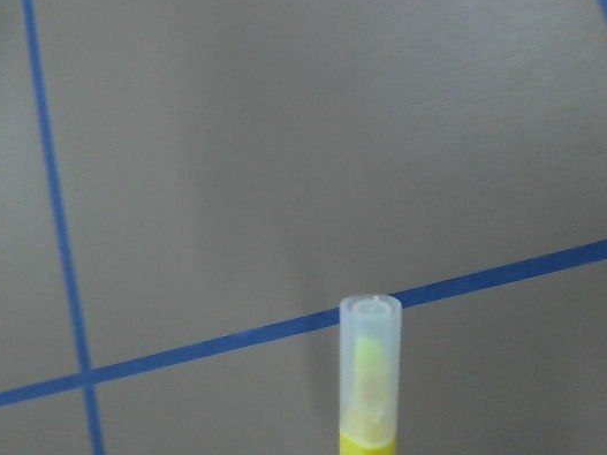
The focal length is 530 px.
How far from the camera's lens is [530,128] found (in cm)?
29.5

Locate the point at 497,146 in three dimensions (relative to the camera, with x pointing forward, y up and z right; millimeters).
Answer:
(301, 46, 111)

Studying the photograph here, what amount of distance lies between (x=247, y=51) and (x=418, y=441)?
10.63 inches

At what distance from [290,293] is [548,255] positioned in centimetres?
15.2

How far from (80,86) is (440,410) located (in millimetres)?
344

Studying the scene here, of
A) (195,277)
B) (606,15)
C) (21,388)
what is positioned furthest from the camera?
(21,388)

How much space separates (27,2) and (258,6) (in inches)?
8.38

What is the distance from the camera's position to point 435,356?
0.984 feet

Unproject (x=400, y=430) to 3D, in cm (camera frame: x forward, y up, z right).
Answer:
(30.2, -11.5, 5.5)

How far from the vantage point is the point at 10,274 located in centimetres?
41.3

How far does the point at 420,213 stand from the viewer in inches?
12.25

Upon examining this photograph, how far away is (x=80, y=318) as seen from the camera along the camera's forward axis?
1.268 ft

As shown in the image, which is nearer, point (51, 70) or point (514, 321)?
point (514, 321)

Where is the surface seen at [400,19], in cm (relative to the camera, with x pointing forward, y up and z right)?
(32.8, 13.1, 6.1)

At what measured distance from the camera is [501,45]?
30.5 centimetres

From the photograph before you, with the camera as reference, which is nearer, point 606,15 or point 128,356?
point 606,15

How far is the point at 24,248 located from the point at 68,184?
0.198ft

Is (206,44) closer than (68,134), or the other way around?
(206,44)

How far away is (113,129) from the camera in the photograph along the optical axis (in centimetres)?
39.5

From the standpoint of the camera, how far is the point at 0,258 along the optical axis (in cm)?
41.8

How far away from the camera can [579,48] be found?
0.290m

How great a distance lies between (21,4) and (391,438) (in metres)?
0.461

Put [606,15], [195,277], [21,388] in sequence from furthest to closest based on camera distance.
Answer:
1. [21,388]
2. [195,277]
3. [606,15]
